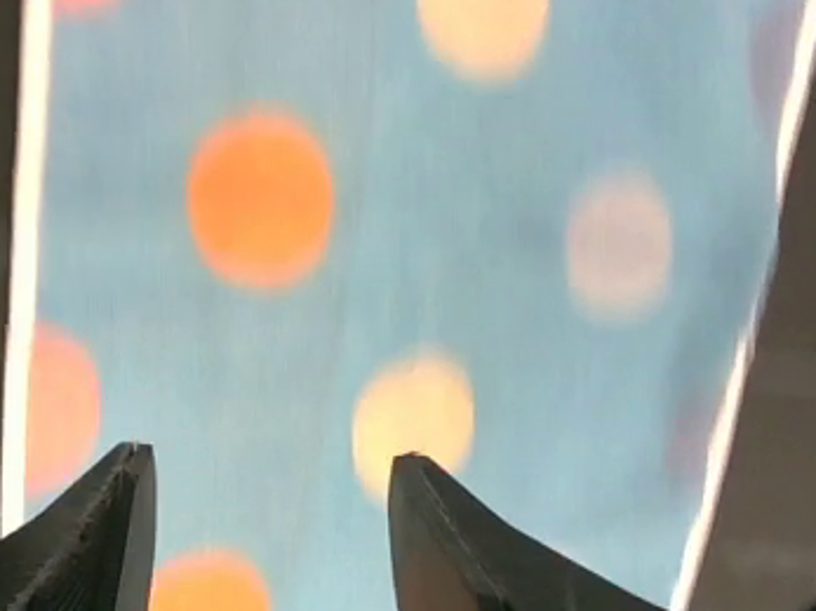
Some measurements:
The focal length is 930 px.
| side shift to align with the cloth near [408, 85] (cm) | right by 3.9 |
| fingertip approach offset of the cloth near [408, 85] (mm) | 155 |
